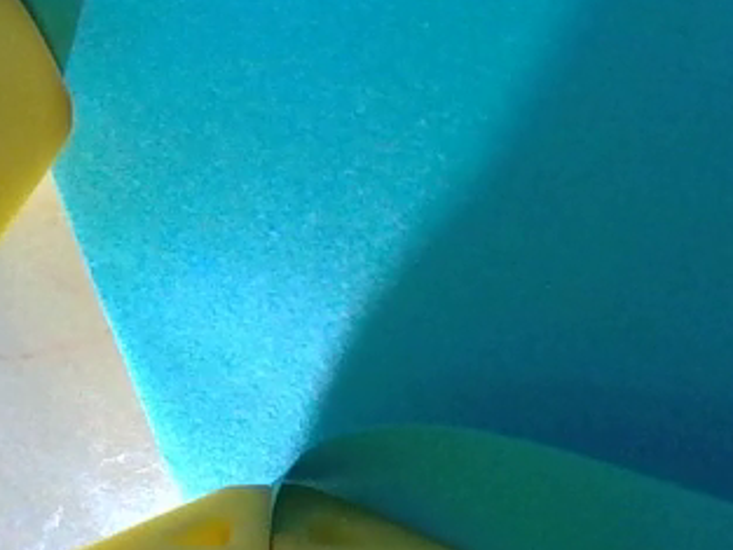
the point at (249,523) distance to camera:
0.083 m
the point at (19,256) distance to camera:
0.115 m
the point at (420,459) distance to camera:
0.089 m
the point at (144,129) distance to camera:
0.086 m
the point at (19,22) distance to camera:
0.080 m
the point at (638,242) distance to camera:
0.064 m
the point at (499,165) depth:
0.066 m
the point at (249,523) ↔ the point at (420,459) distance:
0.017 m
